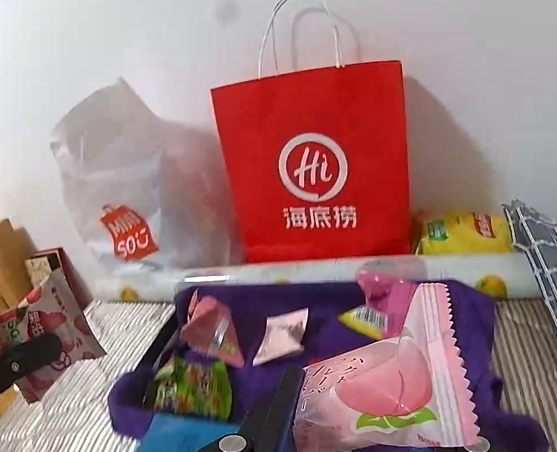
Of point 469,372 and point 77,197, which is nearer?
point 469,372

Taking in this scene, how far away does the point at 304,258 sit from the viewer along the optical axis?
0.481m

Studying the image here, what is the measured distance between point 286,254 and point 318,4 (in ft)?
1.157

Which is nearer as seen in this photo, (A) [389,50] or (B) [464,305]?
(B) [464,305]

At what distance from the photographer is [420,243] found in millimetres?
436

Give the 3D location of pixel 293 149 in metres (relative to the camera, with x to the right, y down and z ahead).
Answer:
(0.016, -0.092, 0.423)

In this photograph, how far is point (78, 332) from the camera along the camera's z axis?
0.686 feet

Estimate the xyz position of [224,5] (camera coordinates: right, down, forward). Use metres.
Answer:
(-0.097, -0.327, 0.457)

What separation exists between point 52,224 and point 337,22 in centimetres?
76.9

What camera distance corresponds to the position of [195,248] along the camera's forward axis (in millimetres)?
503

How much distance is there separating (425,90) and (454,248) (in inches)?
8.75

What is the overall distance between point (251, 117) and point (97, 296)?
377 mm

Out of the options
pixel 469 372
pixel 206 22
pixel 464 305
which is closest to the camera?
pixel 469 372

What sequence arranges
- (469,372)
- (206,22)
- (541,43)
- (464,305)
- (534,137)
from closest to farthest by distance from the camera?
(469,372) < (464,305) < (541,43) < (534,137) < (206,22)

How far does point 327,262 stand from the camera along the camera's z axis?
427 millimetres

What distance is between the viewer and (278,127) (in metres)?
0.416

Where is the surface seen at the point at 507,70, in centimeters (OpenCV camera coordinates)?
(29.3, -23.1, 38.8)

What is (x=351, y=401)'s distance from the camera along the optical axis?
0.082 meters

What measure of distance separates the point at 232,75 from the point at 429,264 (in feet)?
1.266

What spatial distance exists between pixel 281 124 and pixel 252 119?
0.037 m

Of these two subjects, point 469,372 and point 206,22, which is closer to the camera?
point 469,372

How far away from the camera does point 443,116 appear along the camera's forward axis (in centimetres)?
44.9

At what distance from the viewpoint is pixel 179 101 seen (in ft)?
1.790
